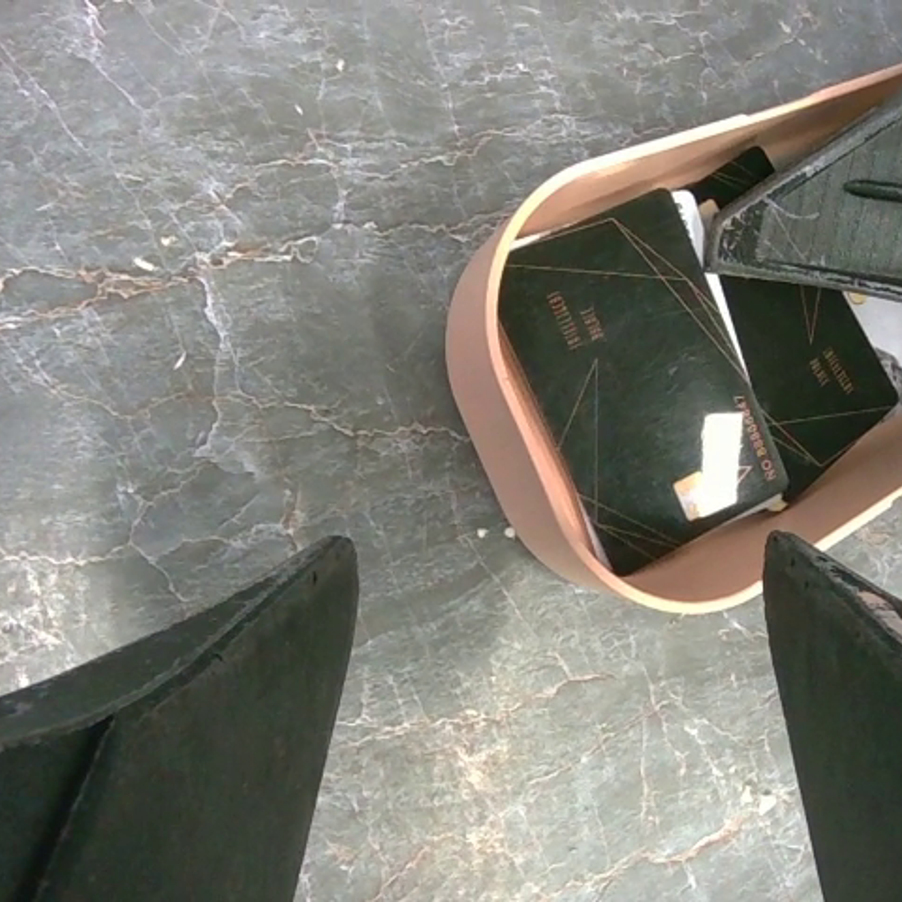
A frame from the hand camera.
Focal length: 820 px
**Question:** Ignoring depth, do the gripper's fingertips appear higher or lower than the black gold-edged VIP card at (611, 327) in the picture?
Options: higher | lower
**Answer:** lower

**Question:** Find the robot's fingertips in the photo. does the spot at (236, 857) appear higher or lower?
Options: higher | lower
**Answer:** lower

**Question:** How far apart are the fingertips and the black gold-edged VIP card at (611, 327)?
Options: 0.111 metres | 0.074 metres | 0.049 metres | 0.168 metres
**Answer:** 0.074 metres

